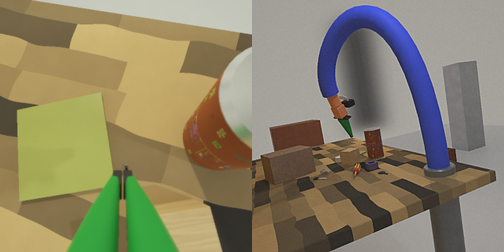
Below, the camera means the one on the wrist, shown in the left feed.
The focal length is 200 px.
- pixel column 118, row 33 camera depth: 26 centimetres.
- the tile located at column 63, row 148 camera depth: 23 centimetres.
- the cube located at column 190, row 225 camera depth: 15 centimetres.
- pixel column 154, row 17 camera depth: 123 centimetres.
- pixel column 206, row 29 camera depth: 25 centimetres.
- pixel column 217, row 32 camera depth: 25 centimetres.
